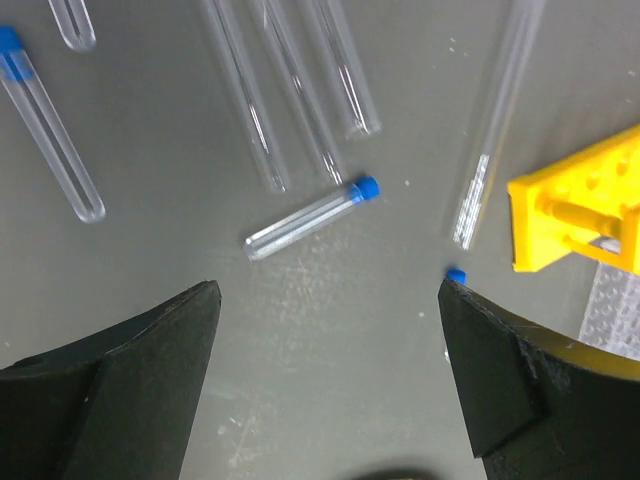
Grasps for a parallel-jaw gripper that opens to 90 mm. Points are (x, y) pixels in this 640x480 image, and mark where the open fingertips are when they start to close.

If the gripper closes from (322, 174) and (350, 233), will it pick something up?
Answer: No

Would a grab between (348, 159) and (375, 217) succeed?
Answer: Yes

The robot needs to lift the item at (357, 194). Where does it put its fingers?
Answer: [[339, 154], [380, 221]]

